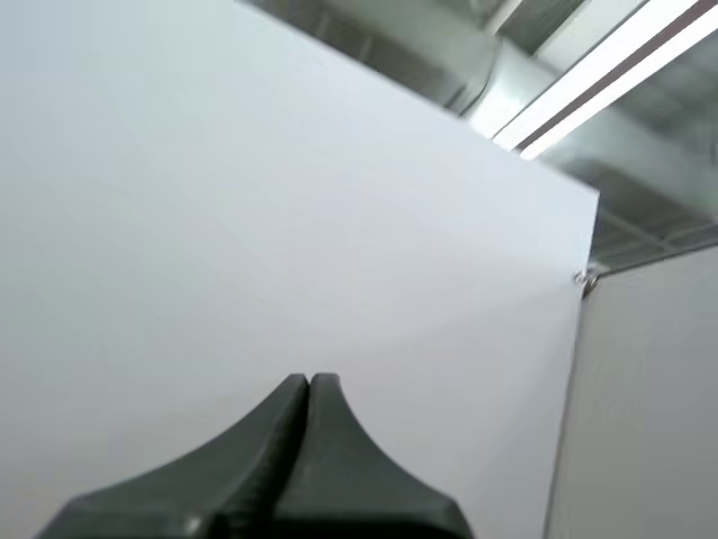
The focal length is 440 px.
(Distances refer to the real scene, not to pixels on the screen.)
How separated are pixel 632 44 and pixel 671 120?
917 millimetres

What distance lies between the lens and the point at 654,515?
43.7 centimetres

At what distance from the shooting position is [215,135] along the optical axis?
53.2 cm

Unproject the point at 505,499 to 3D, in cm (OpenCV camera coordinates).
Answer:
(18.1, 28.3, 54.2)

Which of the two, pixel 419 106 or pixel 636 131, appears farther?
pixel 636 131

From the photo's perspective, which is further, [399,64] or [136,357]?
[399,64]

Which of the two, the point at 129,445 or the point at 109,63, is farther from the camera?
the point at 109,63

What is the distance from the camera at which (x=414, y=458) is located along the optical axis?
518 millimetres

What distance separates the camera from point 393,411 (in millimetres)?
523

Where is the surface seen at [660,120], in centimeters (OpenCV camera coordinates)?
(143.4, -73.7, 206.7)

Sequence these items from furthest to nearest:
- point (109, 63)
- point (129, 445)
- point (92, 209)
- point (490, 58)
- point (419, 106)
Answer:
point (490, 58) → point (419, 106) → point (109, 63) → point (92, 209) → point (129, 445)

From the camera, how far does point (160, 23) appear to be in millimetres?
546

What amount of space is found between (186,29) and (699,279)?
2.269 feet

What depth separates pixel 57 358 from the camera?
43.2 centimetres

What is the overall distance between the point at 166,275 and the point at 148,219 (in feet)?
0.22

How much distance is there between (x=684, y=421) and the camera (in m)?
0.45

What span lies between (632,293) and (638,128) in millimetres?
2100

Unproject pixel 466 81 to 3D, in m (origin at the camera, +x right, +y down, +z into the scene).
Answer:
(0.513, -0.946, 2.124)

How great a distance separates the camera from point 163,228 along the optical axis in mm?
490

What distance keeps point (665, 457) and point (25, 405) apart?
2.119ft

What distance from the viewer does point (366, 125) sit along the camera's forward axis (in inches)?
23.55

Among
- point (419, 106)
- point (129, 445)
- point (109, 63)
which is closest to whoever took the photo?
point (129, 445)

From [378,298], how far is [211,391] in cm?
22.2
